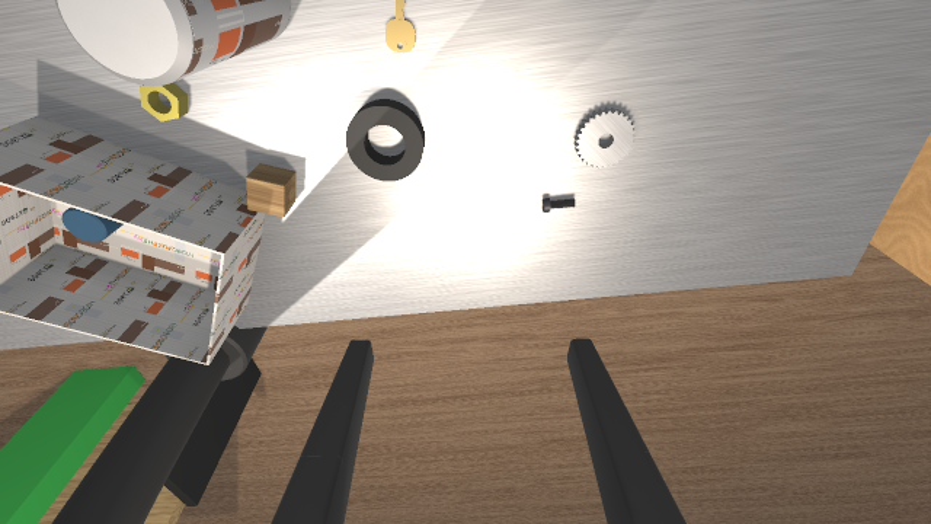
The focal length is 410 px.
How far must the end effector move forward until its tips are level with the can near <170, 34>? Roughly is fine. Roughly 112 mm ahead of the tips.
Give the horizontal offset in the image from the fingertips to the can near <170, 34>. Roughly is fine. 123 mm left or so.
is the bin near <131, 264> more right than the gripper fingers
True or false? false
